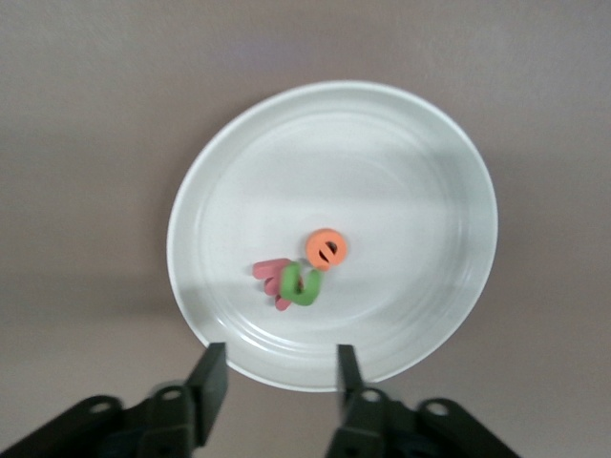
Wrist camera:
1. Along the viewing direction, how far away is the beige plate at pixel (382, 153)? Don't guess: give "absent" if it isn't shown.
Approx. 0.220 meters.
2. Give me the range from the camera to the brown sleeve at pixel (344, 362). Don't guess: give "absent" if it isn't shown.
absent
